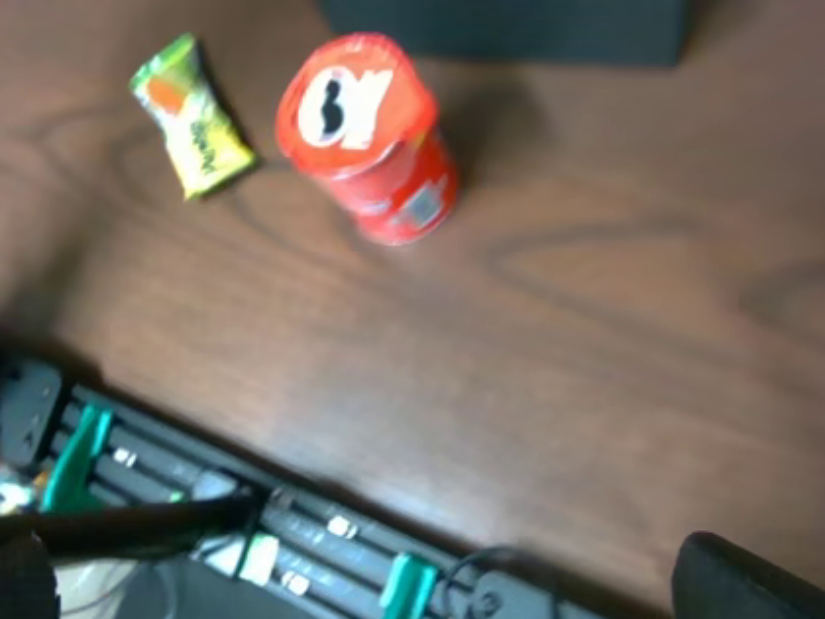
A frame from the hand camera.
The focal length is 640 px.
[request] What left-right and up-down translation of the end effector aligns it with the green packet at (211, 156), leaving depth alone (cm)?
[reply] Left: 10.0 cm, then up: 1.2 cm.
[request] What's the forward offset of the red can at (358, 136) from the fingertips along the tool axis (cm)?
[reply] 24.4 cm.
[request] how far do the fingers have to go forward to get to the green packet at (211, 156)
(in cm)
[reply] 37.4 cm.
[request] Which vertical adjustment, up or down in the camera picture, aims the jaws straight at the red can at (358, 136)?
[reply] Up.
